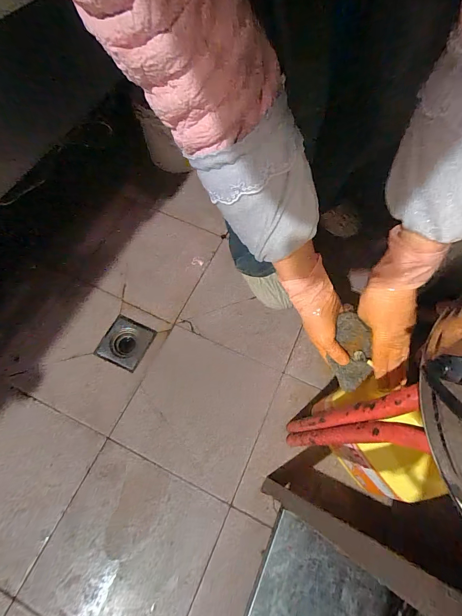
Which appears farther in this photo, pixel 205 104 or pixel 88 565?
pixel 88 565

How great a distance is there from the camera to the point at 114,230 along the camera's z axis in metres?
0.914

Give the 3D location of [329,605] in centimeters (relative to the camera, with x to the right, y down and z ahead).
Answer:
(14.5, 44.0, 46.2)

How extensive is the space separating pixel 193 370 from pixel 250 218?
0.511 metres

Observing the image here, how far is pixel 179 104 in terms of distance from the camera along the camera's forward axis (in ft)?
0.803

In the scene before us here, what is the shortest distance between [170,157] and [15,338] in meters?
0.639

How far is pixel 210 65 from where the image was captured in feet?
0.739

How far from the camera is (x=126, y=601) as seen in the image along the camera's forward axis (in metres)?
0.572

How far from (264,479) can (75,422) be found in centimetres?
43.2

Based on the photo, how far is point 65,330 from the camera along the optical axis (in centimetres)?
78.9

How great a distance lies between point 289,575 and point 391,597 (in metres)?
0.145

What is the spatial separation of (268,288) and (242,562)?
0.577 m

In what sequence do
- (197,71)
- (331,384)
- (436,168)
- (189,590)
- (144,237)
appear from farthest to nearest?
(144,237) → (331,384) → (189,590) → (436,168) → (197,71)

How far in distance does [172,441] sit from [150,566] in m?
0.221

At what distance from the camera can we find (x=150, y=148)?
37.11 inches

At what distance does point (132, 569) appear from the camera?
1.946ft

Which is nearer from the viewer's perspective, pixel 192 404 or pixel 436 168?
pixel 436 168

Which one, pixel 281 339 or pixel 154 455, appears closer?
pixel 154 455

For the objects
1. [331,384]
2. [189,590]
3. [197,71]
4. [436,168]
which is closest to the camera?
[197,71]

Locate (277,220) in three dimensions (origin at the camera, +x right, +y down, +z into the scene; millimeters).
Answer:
(50, -93, 332)

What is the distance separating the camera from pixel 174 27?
203 millimetres

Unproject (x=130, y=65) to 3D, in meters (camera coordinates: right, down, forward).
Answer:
(-0.073, -0.176, 0.227)

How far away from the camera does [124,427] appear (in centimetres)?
70.1
